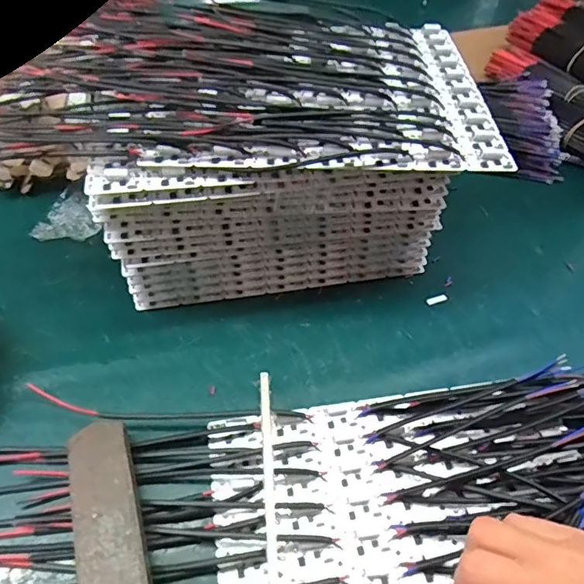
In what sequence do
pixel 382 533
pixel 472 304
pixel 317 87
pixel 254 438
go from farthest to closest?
pixel 472 304
pixel 317 87
pixel 254 438
pixel 382 533

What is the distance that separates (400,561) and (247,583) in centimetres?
8.9

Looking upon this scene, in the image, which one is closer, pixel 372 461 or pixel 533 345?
pixel 372 461

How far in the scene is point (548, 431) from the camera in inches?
13.37

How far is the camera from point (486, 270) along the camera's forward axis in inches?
17.31

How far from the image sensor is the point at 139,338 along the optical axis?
0.381 metres

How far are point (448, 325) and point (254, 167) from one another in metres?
0.201

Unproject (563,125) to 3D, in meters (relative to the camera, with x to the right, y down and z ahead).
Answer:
(0.285, -0.174, 0.523)

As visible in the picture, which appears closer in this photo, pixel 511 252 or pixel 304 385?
pixel 304 385

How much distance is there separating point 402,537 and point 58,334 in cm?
28.1

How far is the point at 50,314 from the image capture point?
391 millimetres

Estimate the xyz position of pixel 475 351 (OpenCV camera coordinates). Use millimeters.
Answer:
(142, 46, 387)

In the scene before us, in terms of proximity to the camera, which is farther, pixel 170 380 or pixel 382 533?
pixel 170 380

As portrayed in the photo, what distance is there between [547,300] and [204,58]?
13.17 inches

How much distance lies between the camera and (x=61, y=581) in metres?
0.278

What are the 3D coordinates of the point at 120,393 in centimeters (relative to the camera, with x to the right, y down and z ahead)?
(-12.0, 7.1, 35.0)

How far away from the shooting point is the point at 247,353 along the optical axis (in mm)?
377

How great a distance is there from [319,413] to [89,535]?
0.157m

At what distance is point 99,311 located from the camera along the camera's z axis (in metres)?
0.394

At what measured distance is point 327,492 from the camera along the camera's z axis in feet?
1.029

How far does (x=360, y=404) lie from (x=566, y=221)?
282 mm

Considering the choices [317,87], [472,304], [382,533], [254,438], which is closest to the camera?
[382,533]

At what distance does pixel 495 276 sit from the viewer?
17.20 inches
